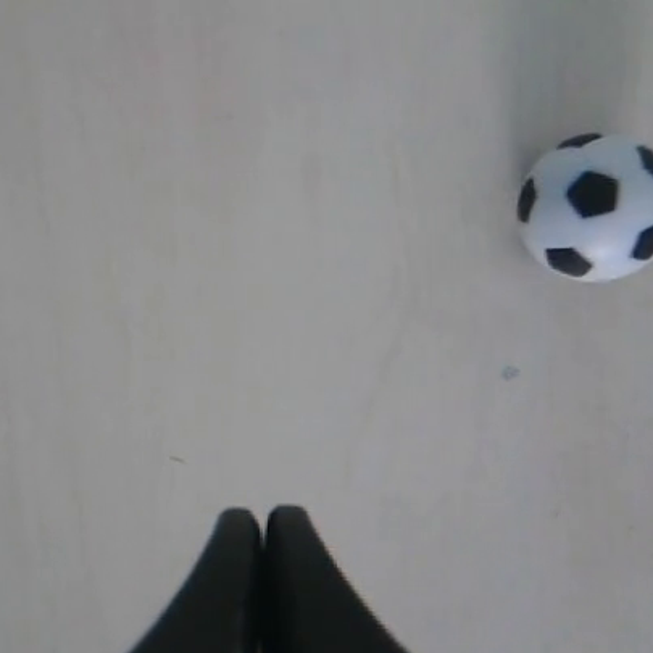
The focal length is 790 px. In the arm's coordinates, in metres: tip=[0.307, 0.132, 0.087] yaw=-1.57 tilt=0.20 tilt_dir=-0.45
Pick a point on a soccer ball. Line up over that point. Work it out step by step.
Soccer ball: at (597, 208)
Going straight down, the gripper lands at: (231, 410)
Error right in the image ≈ 0.080 m
Error up in the image ≈ 0.055 m
Image right, in the arm's axes = (cos(yaw), sin(yaw)) = (cos(-1.57), sin(-1.57)) = (0.001, -1.000)
Image up, in the arm's axes = (-sin(yaw), cos(yaw)) = (1.000, 0.001)
Move = error right * image right + error up * image up = 0.080 * (0.001, -1.000) + 0.055 * (1.000, 0.001) = (0.055, -0.080) m
New position = tip + move = (0.307, 0.132) + (0.055, -0.080) = (0.362, 0.052) m
Length of the move = sqrt(0.055^2 + (-0.080)^2) = 0.097 m
Lined up before the move (within 0.02 m)? 0.097 >= 0.02, so no
